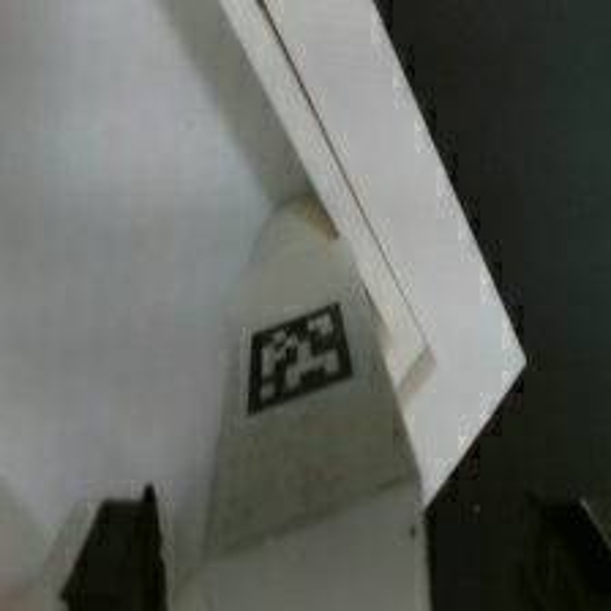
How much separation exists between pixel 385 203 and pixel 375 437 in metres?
0.056

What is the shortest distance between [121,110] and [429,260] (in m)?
0.096

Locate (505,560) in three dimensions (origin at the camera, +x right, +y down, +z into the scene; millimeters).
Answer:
(82, 61, 180)

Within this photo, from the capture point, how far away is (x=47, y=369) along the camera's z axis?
0.147m

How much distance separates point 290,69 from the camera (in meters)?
0.108

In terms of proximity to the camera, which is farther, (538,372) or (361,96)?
(538,372)

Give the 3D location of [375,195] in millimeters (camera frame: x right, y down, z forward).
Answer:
(18, -16, 116)

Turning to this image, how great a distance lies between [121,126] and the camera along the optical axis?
0.439 feet

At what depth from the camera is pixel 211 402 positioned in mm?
154

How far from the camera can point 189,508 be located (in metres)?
0.161

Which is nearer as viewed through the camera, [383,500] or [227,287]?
[383,500]

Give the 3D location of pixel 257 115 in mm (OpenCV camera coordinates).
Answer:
(-16, -33, 136)

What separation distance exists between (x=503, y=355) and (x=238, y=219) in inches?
3.37

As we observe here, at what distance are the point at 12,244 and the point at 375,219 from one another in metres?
0.115

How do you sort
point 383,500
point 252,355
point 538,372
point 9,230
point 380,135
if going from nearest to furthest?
point 383,500 → point 252,355 → point 380,135 → point 9,230 → point 538,372

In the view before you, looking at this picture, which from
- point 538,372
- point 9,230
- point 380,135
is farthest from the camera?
point 538,372

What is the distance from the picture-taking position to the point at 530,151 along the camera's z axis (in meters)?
0.147

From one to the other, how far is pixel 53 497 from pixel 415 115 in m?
0.144

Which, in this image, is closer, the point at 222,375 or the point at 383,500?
the point at 383,500

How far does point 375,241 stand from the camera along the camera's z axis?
0.389 ft

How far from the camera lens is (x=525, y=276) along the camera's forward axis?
15.5 centimetres

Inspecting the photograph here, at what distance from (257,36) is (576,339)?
0.134 meters

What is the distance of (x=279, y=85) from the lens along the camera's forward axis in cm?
10.9
